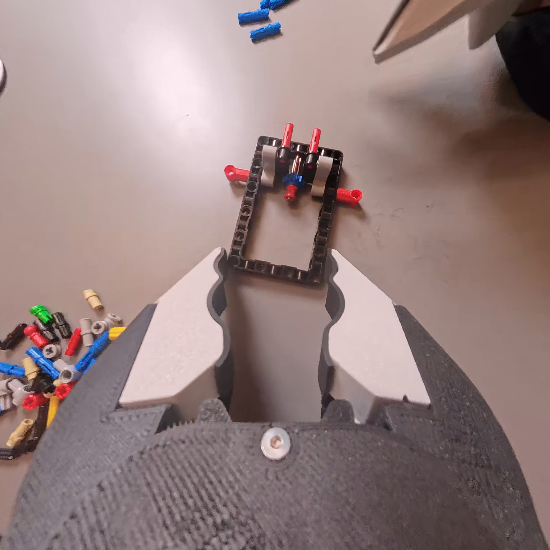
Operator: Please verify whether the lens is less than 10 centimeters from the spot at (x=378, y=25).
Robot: no
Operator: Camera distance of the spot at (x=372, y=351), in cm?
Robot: 7.4 centimeters
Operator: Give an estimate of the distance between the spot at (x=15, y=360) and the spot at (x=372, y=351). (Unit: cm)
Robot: 19.3 centimeters
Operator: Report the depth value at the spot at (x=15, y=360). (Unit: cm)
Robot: 14.5 centimeters
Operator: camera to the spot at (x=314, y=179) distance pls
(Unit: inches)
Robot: 5.9 inches
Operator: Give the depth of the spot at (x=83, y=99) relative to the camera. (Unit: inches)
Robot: 7.0 inches
